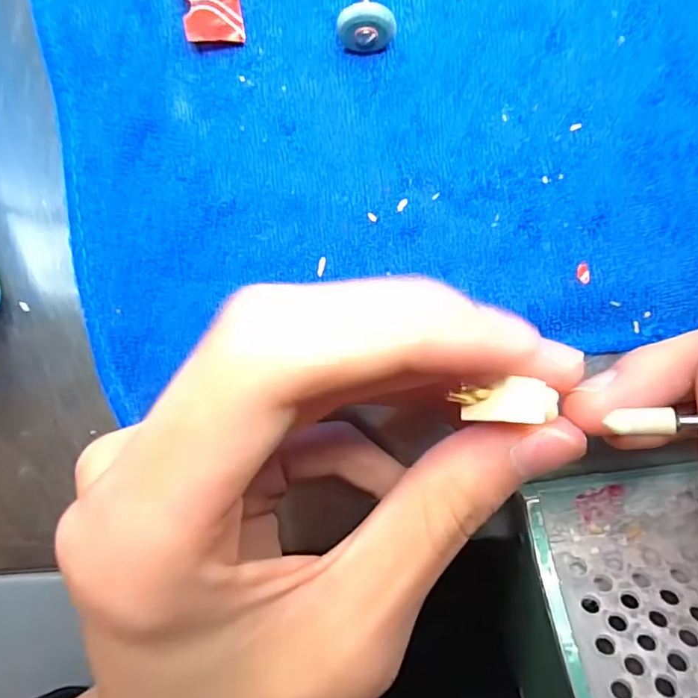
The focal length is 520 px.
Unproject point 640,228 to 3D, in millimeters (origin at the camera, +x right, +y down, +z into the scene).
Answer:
(80, -33, 144)

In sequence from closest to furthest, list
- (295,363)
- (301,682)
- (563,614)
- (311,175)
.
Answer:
(295,363) → (301,682) → (563,614) → (311,175)

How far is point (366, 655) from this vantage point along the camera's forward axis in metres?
0.098

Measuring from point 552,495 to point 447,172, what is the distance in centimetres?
9.6

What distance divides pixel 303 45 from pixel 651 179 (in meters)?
0.102

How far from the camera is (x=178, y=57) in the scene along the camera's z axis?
0.496ft

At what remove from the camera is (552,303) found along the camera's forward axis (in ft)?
0.477

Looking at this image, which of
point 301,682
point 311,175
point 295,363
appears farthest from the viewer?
point 311,175

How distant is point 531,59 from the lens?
0.473 ft

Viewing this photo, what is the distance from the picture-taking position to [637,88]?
142 mm

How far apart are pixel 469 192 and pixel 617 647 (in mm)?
124

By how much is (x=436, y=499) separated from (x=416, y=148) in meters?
0.097

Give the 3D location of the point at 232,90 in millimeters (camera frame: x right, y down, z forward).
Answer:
(-33, -72, 152)

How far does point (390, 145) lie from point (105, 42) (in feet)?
0.278

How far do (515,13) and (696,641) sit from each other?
167 mm

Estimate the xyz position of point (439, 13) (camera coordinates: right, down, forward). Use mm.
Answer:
(25, -90, 145)

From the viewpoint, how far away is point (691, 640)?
0.123m

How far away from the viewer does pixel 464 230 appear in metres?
0.149

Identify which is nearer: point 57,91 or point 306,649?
point 306,649

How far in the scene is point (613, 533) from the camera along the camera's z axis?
0.468 ft

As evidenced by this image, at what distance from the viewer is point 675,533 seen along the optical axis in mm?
141

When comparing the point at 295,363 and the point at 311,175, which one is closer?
the point at 295,363
